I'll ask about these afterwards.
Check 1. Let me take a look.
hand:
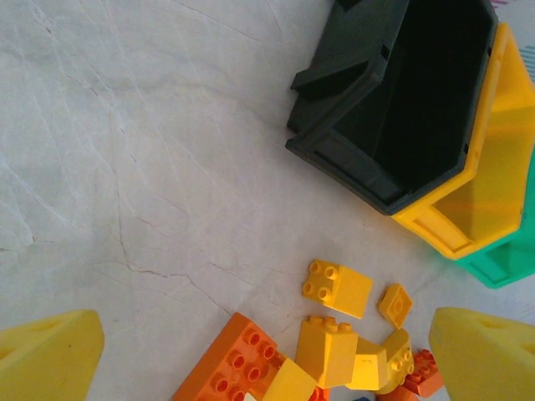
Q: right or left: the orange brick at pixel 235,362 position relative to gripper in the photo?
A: left
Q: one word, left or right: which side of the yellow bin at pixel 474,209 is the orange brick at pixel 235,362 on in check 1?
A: left
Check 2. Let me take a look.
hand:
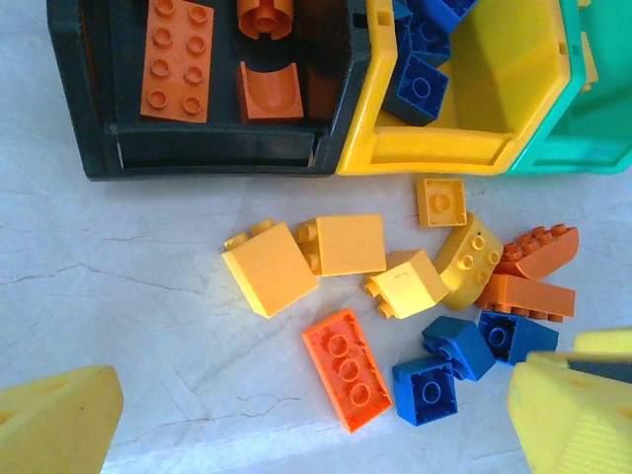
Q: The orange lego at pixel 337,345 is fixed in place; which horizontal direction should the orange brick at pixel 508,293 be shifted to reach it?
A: left
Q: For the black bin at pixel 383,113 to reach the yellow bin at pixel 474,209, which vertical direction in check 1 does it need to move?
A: down
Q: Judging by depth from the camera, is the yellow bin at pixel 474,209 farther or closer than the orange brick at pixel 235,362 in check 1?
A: farther
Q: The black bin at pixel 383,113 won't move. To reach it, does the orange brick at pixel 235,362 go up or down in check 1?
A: up
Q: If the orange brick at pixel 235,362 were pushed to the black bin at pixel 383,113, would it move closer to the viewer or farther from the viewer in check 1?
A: farther
